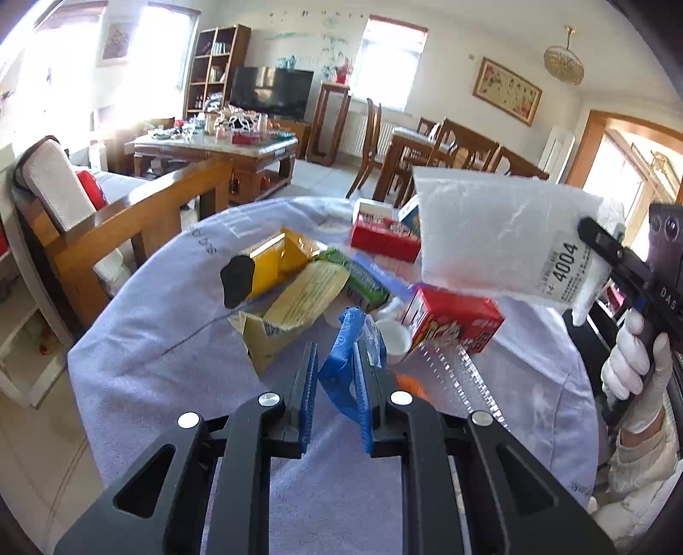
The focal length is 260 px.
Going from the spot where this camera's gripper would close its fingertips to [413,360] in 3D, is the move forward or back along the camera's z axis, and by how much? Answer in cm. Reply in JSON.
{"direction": "forward", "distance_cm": 6.8}

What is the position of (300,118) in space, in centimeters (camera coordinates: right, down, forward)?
(-46.1, -217.2, 290.1)

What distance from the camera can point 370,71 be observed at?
2634 millimetres

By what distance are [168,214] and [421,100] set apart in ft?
11.01

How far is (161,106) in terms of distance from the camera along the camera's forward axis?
2.49 m

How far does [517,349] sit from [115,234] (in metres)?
0.93

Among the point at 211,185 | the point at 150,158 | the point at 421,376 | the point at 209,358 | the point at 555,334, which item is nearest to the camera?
the point at 209,358

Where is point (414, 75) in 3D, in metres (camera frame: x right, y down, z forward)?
(1.011, -2.738, 2.501)

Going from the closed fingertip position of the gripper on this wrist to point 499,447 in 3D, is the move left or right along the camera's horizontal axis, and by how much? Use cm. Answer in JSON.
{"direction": "right", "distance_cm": 4.4}

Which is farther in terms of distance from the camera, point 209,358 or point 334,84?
point 334,84

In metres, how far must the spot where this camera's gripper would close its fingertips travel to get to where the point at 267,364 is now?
0.06

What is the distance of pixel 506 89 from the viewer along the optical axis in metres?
2.19

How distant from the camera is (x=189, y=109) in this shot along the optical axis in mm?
2966

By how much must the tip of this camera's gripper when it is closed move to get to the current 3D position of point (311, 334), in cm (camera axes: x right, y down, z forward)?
(-1.8, 0.1, 6.5)

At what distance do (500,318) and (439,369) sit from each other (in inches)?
2.67

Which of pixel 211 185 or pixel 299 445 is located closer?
pixel 299 445

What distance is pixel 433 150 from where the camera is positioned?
152.5cm

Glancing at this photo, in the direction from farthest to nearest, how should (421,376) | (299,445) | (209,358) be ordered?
(421,376) → (209,358) → (299,445)

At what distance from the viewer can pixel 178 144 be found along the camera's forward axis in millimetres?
1507

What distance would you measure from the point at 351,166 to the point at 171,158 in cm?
224.9

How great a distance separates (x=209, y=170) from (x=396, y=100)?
120.51 inches

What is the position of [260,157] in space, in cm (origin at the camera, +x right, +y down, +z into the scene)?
(-51.0, -86.8, 157.6)

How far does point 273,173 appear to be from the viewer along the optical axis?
2.16 m

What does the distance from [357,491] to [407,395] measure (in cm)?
9.0

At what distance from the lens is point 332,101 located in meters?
2.75

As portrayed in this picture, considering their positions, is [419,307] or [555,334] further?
[555,334]

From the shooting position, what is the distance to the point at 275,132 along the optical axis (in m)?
1.91
